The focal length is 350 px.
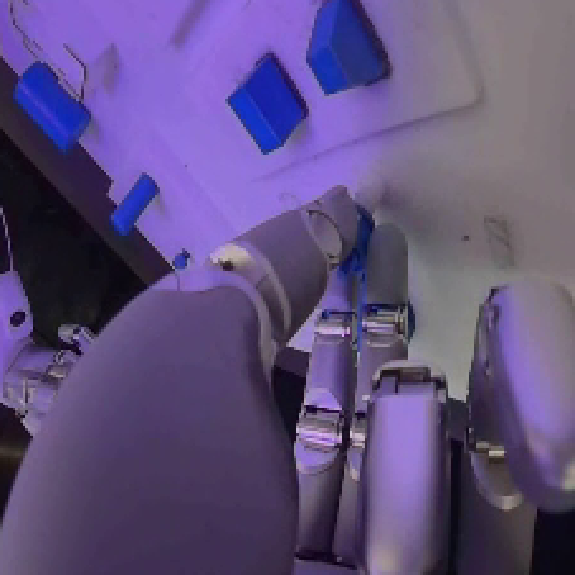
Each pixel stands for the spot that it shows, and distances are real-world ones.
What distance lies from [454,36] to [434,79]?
0.039 feet

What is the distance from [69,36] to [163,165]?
0.09 metres

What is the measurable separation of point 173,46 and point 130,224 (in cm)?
10.9

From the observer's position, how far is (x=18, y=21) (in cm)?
15.1

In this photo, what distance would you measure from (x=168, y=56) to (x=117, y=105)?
80 mm

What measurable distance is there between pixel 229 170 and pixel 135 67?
0.235 ft

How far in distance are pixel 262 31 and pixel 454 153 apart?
70 millimetres

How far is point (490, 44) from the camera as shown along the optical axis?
75mm

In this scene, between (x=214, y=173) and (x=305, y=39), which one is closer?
(x=305, y=39)

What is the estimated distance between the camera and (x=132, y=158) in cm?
22.5

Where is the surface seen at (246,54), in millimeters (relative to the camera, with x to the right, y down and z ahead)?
(-14, -68, 116)

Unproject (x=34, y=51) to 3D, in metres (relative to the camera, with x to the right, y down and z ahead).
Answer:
(-0.173, -0.142, 0.184)

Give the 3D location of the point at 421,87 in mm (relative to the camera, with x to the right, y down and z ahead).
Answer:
(38, -46, 88)

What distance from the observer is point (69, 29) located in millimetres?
146

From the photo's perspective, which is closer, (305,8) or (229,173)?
(305,8)

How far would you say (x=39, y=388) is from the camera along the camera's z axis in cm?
25.9

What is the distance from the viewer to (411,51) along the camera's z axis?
0.273 feet

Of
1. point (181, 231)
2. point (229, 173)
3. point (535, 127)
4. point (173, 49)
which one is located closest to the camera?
point (535, 127)

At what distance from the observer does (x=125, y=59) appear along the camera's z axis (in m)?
0.17

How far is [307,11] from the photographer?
9.2 cm

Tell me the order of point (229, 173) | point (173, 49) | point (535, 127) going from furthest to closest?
point (229, 173) → point (173, 49) → point (535, 127)

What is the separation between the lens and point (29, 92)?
201 millimetres

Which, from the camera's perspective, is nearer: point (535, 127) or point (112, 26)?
point (535, 127)
